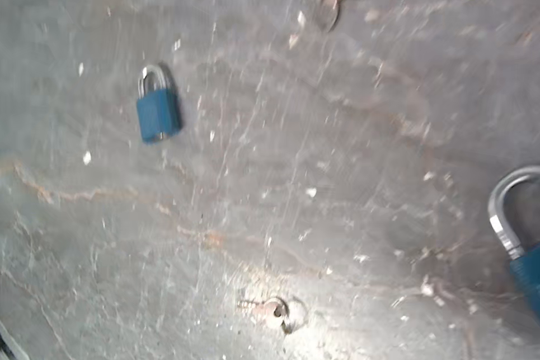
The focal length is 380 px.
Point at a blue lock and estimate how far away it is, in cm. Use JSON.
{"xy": [158, 104], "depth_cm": 22.4}
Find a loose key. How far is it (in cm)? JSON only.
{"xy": [274, 311], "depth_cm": 20.3}
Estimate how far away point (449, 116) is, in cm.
16.9
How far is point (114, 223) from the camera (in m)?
0.252
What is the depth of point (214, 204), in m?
0.220
